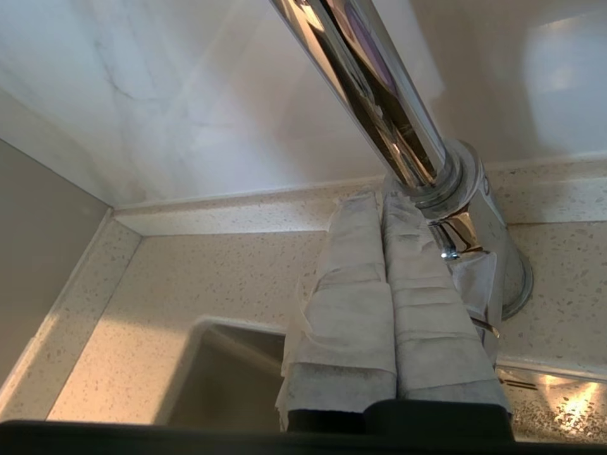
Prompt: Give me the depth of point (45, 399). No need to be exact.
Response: ~17in.

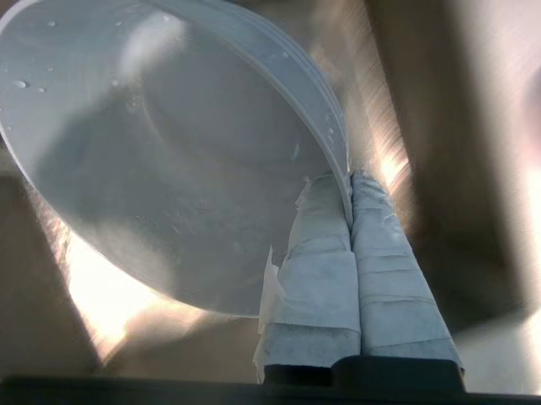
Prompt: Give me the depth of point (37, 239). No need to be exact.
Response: ~19in.

